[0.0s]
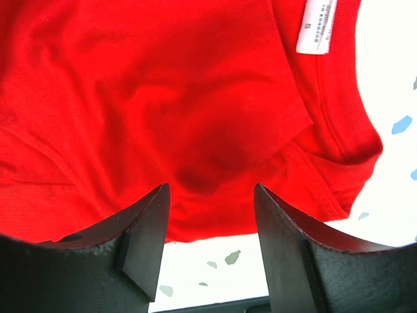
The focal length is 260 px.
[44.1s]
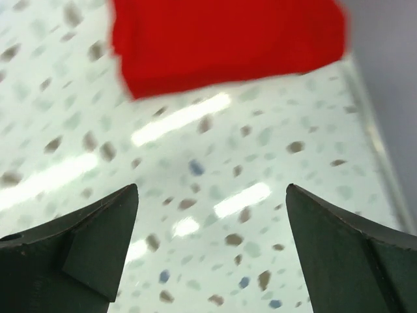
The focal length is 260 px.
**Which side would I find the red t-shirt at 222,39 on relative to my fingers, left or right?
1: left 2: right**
2: right

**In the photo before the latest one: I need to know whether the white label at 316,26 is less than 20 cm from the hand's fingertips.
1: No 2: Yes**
2: Yes

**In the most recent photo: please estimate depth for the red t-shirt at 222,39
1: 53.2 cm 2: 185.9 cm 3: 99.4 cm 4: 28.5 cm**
4: 28.5 cm

